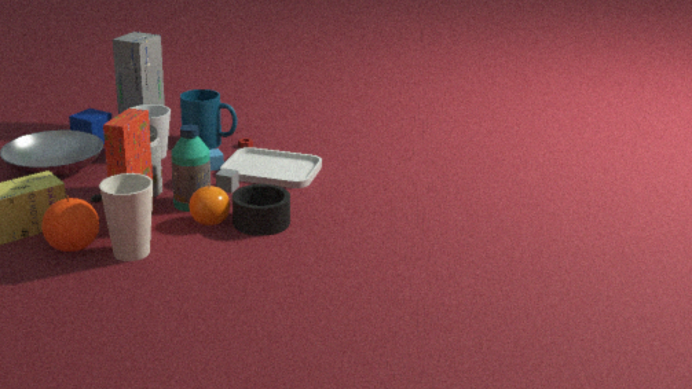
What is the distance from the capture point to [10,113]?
1752mm

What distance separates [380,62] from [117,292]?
1.270 m

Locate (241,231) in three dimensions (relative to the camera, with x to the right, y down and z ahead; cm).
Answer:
(-16.5, 5.9, 127.7)

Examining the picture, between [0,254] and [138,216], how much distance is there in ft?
0.749

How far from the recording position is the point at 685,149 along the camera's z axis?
65.86 inches

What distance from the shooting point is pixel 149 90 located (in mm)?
1589

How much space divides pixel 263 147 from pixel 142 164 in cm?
38.7

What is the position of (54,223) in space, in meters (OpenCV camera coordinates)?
(-0.424, 0.043, 1.156)

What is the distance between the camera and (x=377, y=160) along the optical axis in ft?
5.151

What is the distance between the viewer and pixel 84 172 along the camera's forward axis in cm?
147.0

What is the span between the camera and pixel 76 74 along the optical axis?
2033 mm

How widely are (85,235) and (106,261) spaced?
1.93 inches

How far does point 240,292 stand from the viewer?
1.118 metres

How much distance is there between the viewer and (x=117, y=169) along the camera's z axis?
1.214 meters

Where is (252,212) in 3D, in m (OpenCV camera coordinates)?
(-0.145, 0.028, 1.254)

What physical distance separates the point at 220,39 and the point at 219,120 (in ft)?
2.888

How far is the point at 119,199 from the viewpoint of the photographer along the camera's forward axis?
3.699ft
